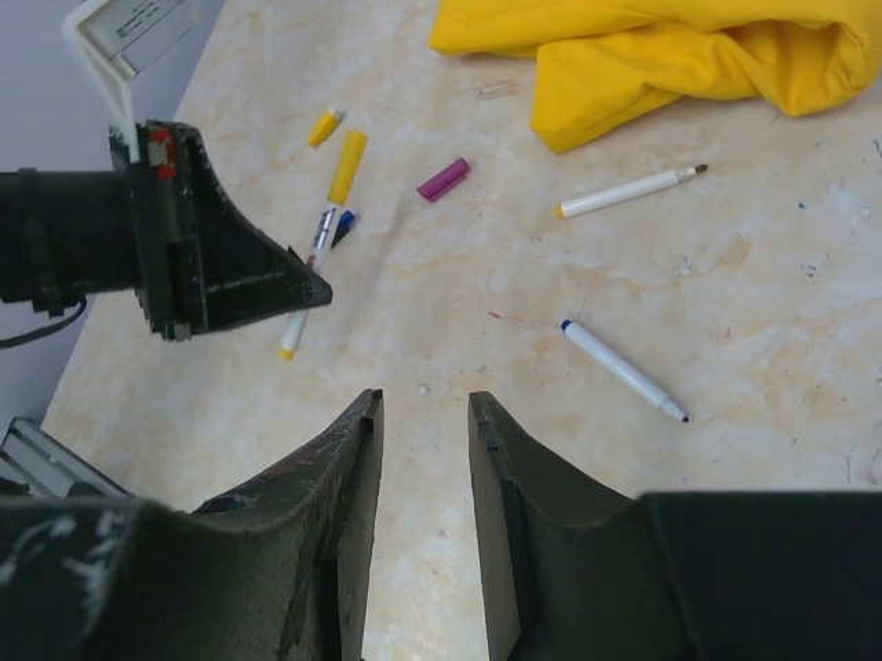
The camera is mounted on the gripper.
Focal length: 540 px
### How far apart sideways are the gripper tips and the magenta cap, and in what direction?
Estimate: 1.5 centimetres right.

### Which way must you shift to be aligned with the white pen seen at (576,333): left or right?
Right.

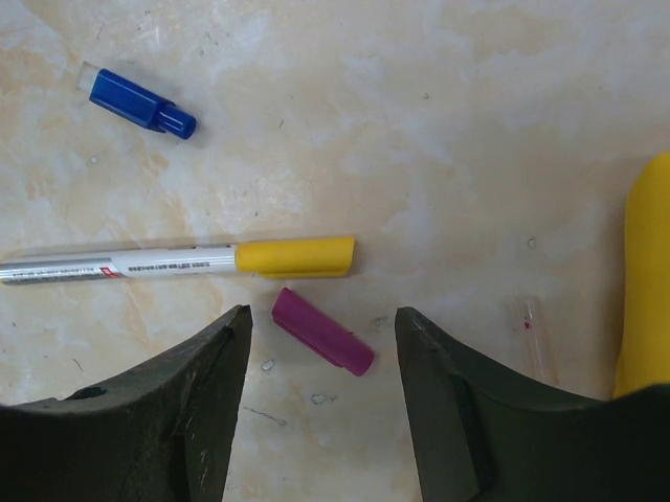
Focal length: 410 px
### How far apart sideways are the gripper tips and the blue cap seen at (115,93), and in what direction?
Estimate: 6.9 centimetres left.

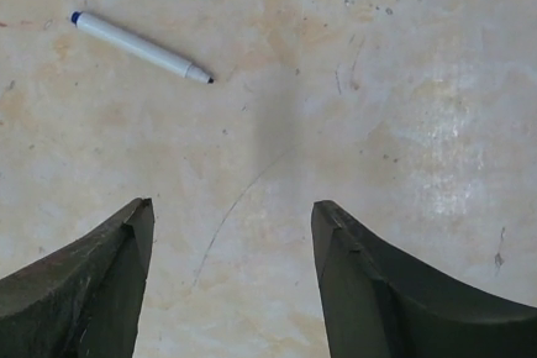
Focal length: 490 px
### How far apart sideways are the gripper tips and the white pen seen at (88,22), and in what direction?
Estimate: 8.1 centimetres left.

